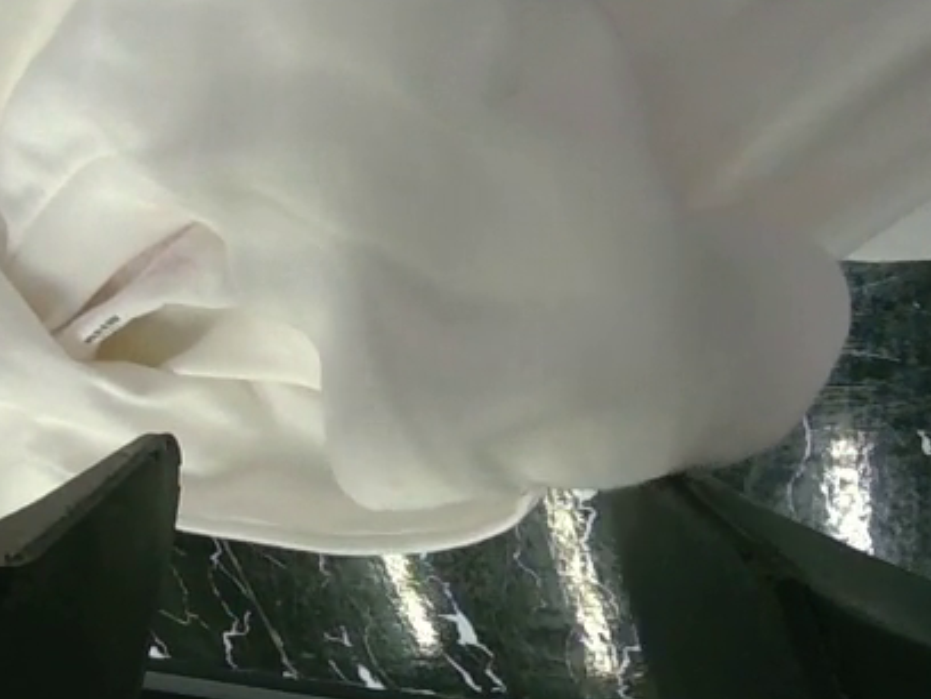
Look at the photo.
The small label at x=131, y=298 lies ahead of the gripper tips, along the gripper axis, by 5 centimeters.
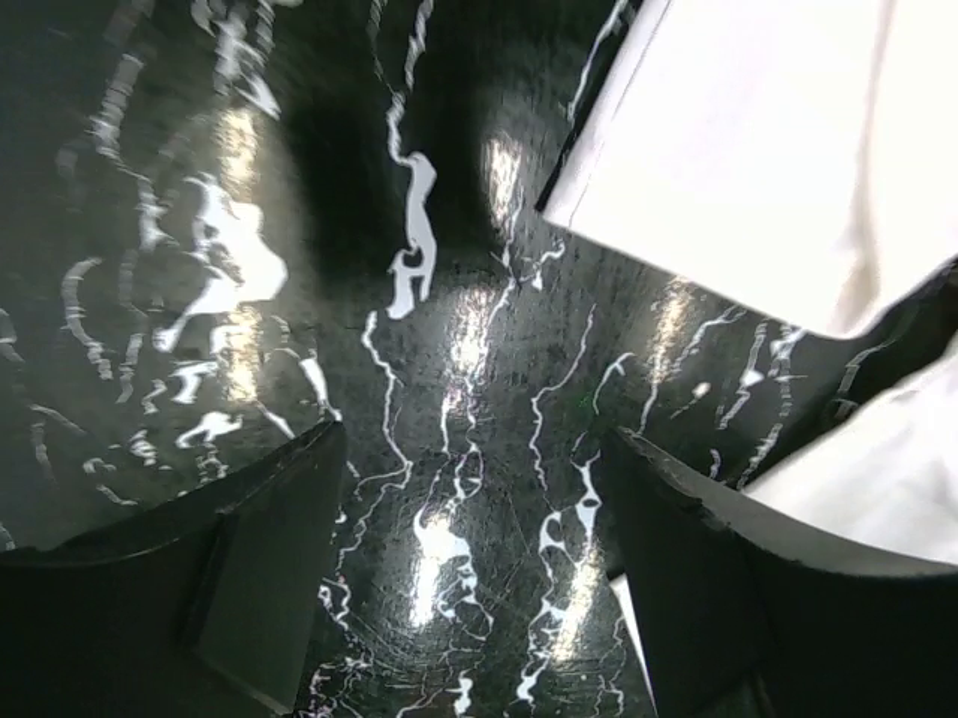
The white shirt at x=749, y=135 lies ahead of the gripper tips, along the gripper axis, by 9 centimeters.
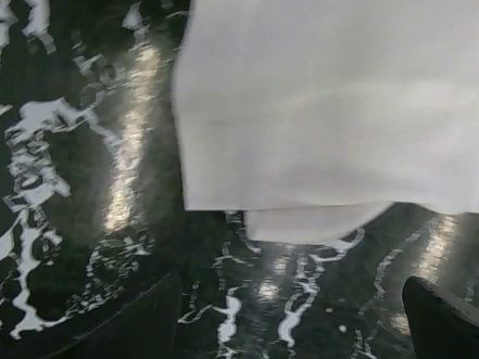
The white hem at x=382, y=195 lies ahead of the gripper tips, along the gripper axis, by 7 centimeters.
